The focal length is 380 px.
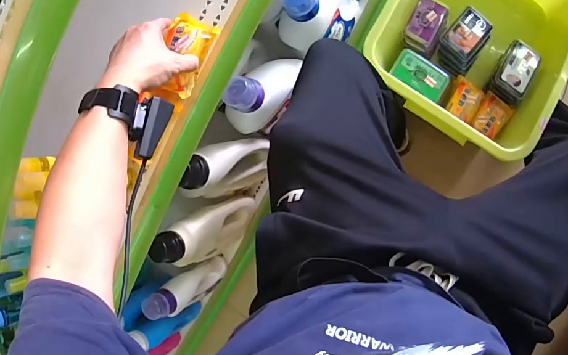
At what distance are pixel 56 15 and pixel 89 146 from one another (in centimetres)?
13.7

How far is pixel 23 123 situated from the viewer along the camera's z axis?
0.773 feet

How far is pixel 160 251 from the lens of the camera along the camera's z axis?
629 millimetres

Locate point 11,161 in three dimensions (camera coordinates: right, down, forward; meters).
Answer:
(-0.215, -0.011, 0.243)

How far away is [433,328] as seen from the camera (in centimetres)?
28.2

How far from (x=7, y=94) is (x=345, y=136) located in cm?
35.8

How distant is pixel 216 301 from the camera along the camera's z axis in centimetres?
92.3

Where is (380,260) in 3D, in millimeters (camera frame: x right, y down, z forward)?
(105, 89, 393)

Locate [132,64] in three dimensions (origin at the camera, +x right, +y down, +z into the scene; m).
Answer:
(-0.159, -0.121, 0.367)

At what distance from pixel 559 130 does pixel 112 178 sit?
0.763 m

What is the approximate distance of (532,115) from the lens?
65.4 cm

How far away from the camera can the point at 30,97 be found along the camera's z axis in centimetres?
23.0

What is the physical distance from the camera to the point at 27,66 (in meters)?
0.218

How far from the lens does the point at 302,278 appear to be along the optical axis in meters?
0.403

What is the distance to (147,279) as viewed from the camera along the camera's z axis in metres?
0.918
